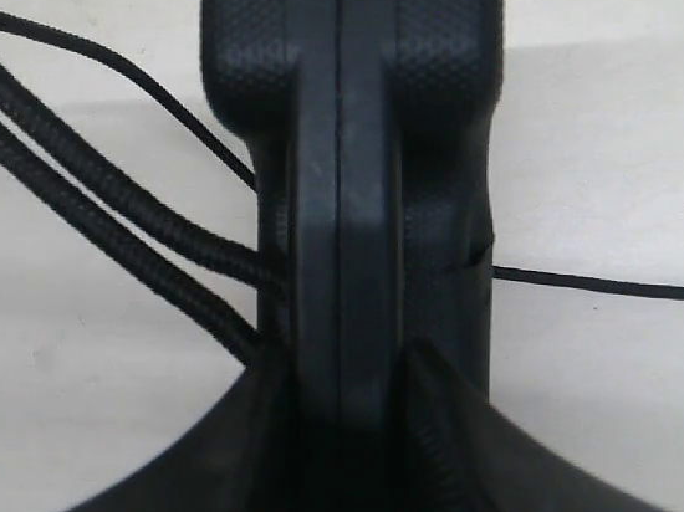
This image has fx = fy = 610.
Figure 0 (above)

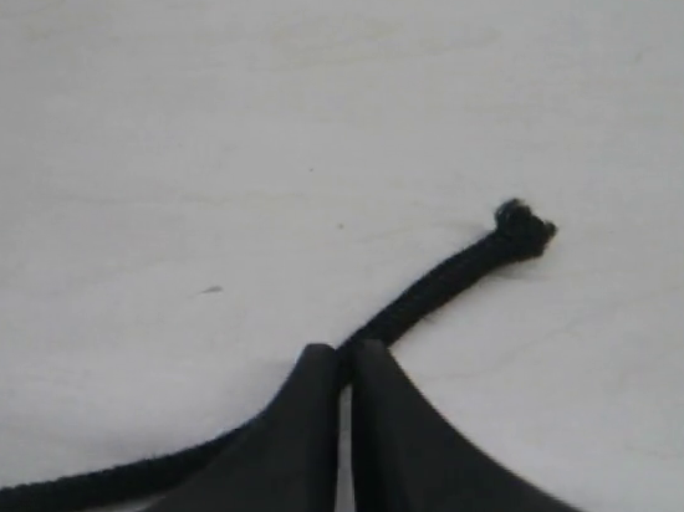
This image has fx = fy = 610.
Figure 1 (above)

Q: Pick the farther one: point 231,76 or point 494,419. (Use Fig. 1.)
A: point 231,76
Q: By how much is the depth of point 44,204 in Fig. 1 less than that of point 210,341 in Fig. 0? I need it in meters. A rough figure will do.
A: 0.20 m
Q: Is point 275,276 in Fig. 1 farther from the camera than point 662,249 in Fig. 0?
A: no
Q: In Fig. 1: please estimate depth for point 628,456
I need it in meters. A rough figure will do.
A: 0.14 m
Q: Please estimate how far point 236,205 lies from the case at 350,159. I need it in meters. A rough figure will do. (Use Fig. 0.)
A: 0.25 m
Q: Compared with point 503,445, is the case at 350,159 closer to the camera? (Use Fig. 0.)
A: no
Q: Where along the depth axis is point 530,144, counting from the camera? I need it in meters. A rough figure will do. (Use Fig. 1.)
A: 0.17 m
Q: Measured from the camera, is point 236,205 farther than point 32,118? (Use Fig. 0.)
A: yes
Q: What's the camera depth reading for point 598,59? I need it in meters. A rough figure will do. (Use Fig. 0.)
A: 0.31 m
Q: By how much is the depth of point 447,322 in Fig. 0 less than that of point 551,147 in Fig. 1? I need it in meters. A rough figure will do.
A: 0.03 m
